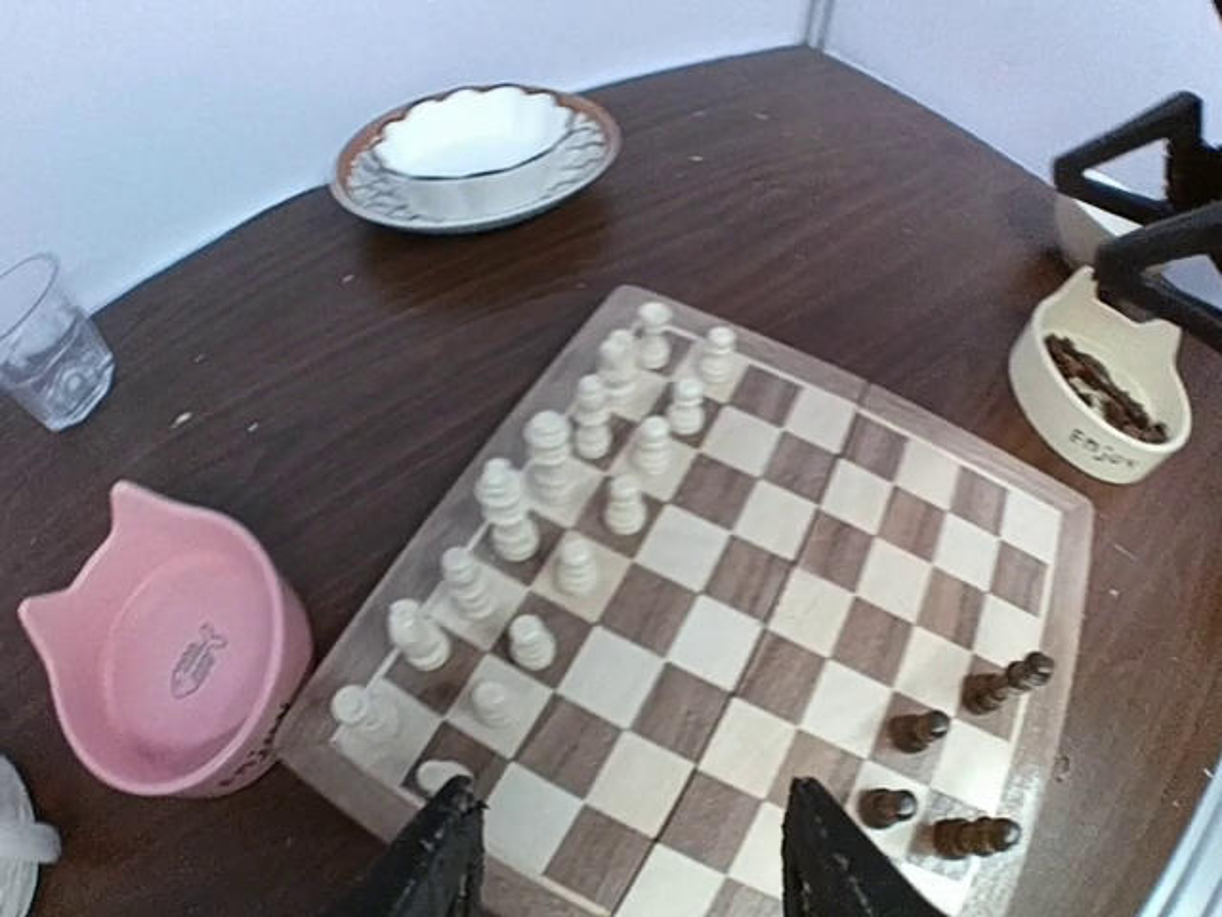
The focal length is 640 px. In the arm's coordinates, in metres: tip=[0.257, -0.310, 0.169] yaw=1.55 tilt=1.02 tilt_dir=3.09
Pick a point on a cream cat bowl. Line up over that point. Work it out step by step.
Cream cat bowl: at (1138, 352)
Going straight down, the gripper lands at: (619, 837)
Error right in the image ≈ 0.350 m
Error up in the image ≈ 0.253 m
Image right, in the arm's axes = (cos(yaw), sin(yaw)) = (cos(1.55), sin(1.55)) = (0.021, 1.000)
Image up, in the arm's axes = (-sin(yaw), cos(yaw)) = (-1.000, 0.021)
Move = error right * image right + error up * image up = 0.350 * (0.021, 1.000) + 0.253 * (-1.000, 0.021) = (-0.246, 0.355) m
Target = tip + move = (0.257, -0.310) + (-0.246, 0.355) = (0.011, 0.045) m
Distance to move = sqrt((-0.246)^2 + 0.355^2) = 0.432 m
Already lined up (within 0.02 m)? 0.432 >= 0.02, so no
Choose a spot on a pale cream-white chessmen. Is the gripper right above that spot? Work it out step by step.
Pale cream-white chessmen: at (499, 488)
Going straight down, the gripper lands at: (619, 837)
Error right in the image ≈ -0.042 m
Error up in the image ≈ 0.107 m
Image right, in the arm's axes = (cos(yaw), sin(yaw)) = (cos(1.55), sin(1.55)) = (0.021, 1.000)
Image up, in the arm's axes = (-sin(yaw), cos(yaw)) = (-1.000, 0.021)
Move = error right * image right + error up * image up = -0.042 * (0.021, 1.000) + 0.107 * (-1.000, 0.021) = (-0.108, -0.040) m
Target = tip + move = (0.257, -0.310) + (-0.108, -0.040) = (0.149, -0.350) m
Distance to move = sqrt((-0.108)^2 + (-0.040)^2) = 0.115 m
Lined up (within 0.02 m)? 0.115 >= 0.02, so no
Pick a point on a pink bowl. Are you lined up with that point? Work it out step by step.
Pink bowl: at (176, 648)
Going straight down, the gripper lands at: (619, 837)
Error right in the image ≈ -0.203 m
Error up in the image ≈ 0.058 m
Image right, in the arm's axes = (cos(yaw), sin(yaw)) = (cos(1.55), sin(1.55)) = (0.021, 1.000)
Image up, in the arm's axes = (-sin(yaw), cos(yaw)) = (-1.000, 0.021)
Move = error right * image right + error up * image up = -0.203 * (0.021, 1.000) + 0.058 * (-1.000, 0.021) = (-0.062, -0.202) m
Target = tip + move = (0.257, -0.310) + (-0.062, -0.202) = (0.195, -0.512) m
Distance to move = sqrt((-0.062)^2 + (-0.202)^2) = 0.211 m
Lined up (within 0.02 m)? 0.211 >= 0.02, so no
